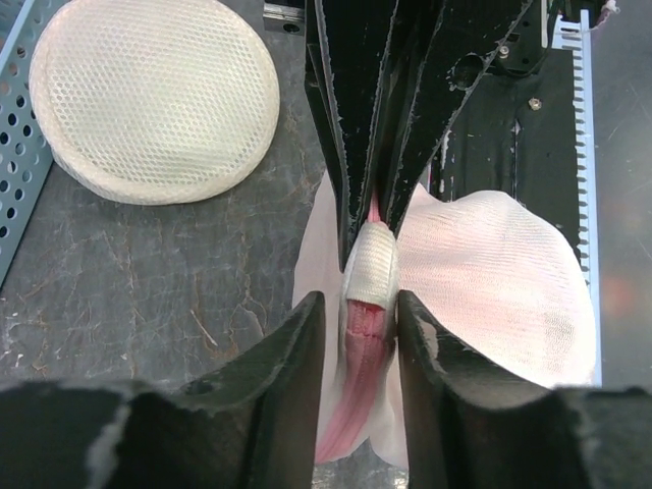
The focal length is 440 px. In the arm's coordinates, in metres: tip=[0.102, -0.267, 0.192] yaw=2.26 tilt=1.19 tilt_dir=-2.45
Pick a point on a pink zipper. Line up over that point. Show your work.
Pink zipper: at (365, 346)
Spot straight below the gripper: (359, 300)
Gap right in the image ≈ 0.001 m
Gap up in the image ≈ -0.016 m
Image right, in the arm's axes = (cos(yaw), sin(yaw)) = (cos(2.26), sin(2.26)) = (-0.636, 0.772)
Image up, in the arm's axes = (-sin(yaw), cos(yaw)) = (-0.772, -0.636)
Move = gap right × image right + gap up × image up = 0.001 × (-0.636, 0.772) + (-0.016) × (-0.772, -0.636) = (0.012, 0.011) m
Target = tip + move = (0.102, -0.267) + (0.012, 0.011) = (0.114, -0.256) m
Length of the move = √(0.012² + 0.011²) = 0.016 m
Lined up already (within 0.02 m)? 0.016 < 0.02, so yes
